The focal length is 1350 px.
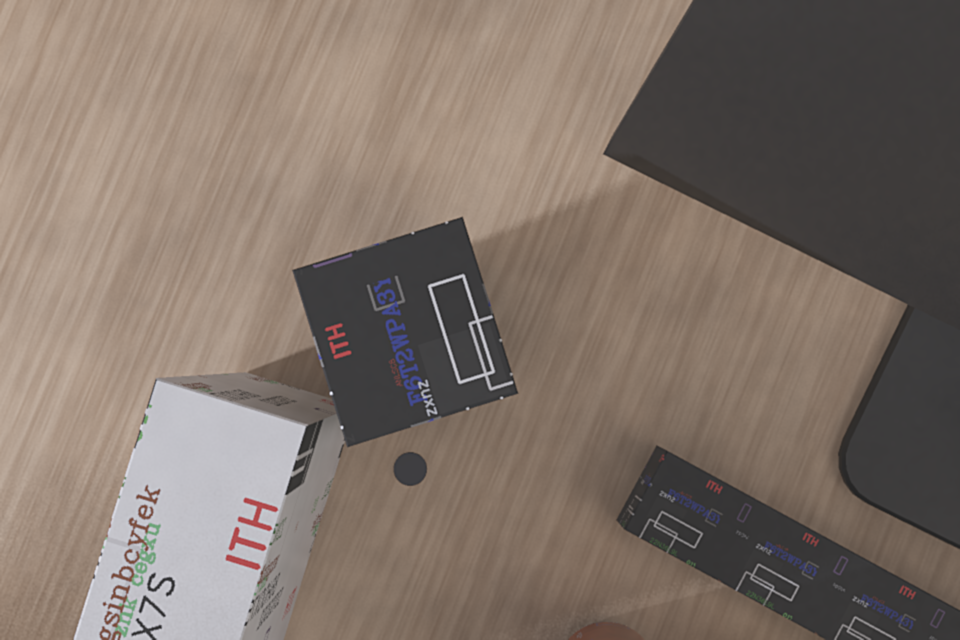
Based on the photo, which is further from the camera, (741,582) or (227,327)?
(227,327)

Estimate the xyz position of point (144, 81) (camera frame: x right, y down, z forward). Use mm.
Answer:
(-181, -128, 724)

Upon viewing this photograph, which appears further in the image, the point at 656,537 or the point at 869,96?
the point at 656,537

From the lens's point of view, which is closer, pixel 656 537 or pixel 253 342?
pixel 656 537

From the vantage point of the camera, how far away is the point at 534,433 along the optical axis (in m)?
0.719

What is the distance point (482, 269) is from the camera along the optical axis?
72.2 centimetres

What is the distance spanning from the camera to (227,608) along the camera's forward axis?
51.8cm

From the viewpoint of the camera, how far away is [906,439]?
709 mm

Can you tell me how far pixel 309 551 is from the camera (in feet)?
2.321

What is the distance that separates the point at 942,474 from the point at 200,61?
1.482ft

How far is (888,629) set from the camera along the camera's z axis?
2.218 feet

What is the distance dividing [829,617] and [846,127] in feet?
1.218

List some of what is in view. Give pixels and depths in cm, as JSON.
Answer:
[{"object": "coin", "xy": [410, 468], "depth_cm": 71.7}]

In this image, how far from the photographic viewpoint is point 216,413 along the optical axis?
520 millimetres

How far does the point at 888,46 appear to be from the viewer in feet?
0.984

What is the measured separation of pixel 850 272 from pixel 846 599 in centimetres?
19.2

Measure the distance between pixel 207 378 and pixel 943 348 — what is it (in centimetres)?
38.3

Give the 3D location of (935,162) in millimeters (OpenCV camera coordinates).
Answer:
(124, -43, 366)
